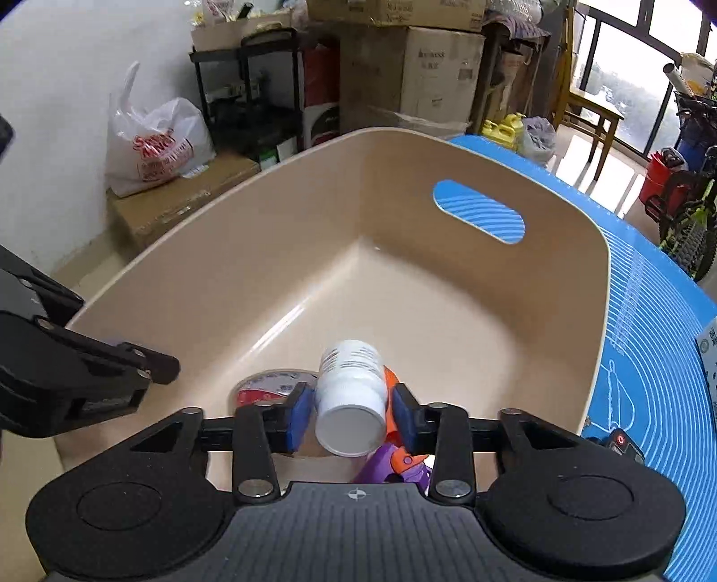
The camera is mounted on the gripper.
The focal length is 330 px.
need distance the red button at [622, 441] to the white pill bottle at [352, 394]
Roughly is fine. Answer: About 0.24 metres.
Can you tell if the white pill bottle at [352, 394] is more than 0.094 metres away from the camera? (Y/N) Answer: Y
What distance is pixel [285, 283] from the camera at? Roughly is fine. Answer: 0.26 metres or so.
